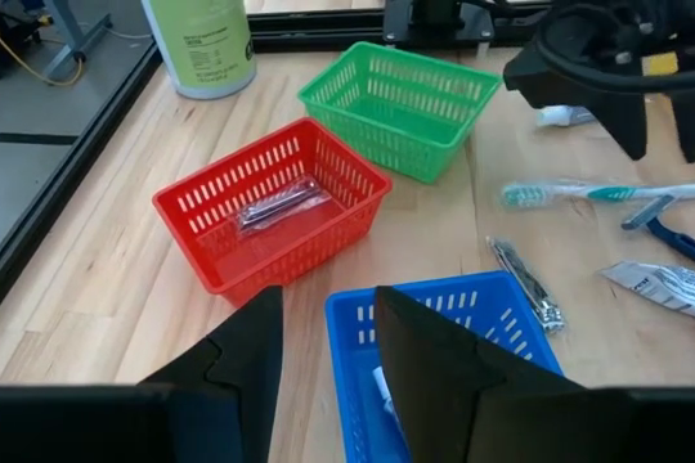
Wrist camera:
- What left-right shift would put the TCP in line with the red basket at [285, 206]? Reply in plain English.
- 1.8 centimeters to the left or so.
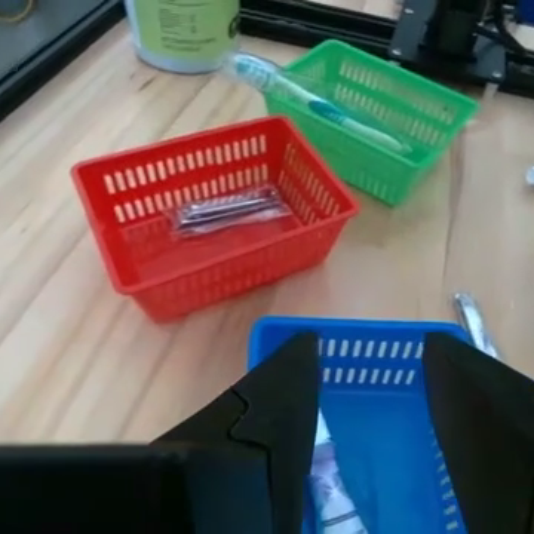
- What left-right shift would put the TCP in line with the blue basket at [377, 430]? Reply in plain English.
- 1.6 centimeters to the right or so.
